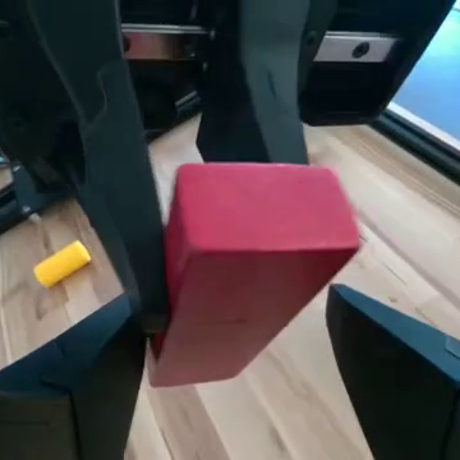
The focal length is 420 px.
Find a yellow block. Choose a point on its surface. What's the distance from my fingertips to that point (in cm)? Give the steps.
Where the fingertips would meet: at (243, 302), depth: about 10.9 cm
Yellow block: at (72, 257), depth: about 49.2 cm
Forward = object depth - fingertip depth = 49.2 - 10.9 = 38.3 cm
Right of the fingertips: about -16.6 cm
Down from the fingertips: about 1.2 cm
Straight-line distance = sqrt(forward^2 + right^2 + down^2) = sqrt(38.3^2 + (-16.6)^2 + 1.2^2) = 41.8 cm
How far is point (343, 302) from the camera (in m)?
0.09
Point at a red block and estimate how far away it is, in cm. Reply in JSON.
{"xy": [262, 242], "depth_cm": 6.2}
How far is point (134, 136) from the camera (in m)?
0.08
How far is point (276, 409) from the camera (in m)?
0.34
